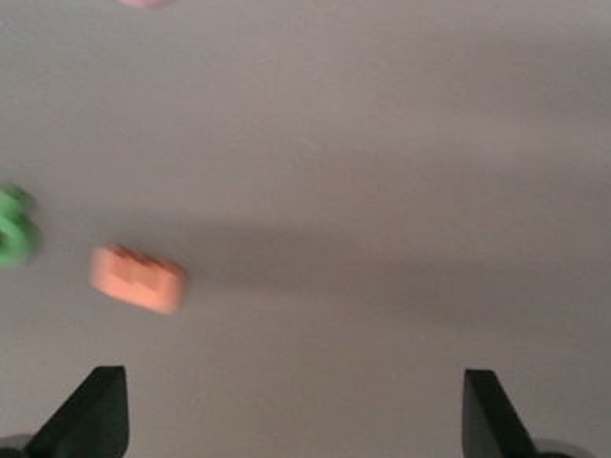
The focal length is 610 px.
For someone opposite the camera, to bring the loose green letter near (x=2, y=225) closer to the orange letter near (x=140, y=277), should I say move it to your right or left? Left
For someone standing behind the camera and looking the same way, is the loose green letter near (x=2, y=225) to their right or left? Left
